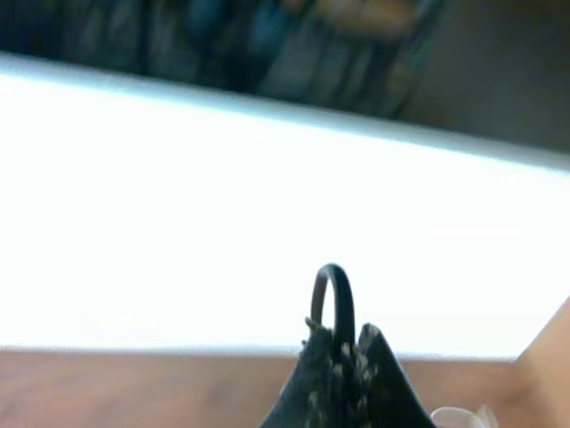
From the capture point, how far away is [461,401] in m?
0.699

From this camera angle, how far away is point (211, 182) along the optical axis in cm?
51.7

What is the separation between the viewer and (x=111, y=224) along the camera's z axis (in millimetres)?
544

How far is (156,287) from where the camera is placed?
24.24 inches

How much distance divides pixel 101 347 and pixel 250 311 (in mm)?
222

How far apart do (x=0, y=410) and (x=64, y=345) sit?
102 mm

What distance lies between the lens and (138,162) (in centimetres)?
49.6

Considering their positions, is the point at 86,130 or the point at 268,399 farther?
the point at 268,399

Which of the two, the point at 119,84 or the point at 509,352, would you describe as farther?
the point at 509,352

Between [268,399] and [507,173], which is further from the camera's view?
[268,399]

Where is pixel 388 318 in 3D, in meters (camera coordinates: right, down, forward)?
(0.164, 0.164, 0.694)

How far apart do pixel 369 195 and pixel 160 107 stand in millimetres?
254

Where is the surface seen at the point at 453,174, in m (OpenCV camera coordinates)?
(0.208, -0.049, 0.533)

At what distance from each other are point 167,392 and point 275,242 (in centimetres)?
26.7

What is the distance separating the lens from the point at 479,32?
56.9 cm

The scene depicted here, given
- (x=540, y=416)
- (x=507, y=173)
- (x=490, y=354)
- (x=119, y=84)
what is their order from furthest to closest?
(x=490, y=354)
(x=540, y=416)
(x=507, y=173)
(x=119, y=84)

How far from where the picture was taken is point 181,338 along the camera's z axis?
0.688m

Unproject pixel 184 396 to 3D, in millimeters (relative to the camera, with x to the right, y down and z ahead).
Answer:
(-137, 254, 644)

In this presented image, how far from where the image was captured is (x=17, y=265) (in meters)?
0.574

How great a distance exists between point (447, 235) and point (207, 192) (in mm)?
321

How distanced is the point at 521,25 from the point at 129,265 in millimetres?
600

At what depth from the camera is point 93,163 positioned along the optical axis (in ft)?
1.619

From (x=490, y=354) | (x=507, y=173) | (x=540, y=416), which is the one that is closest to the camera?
(x=507, y=173)
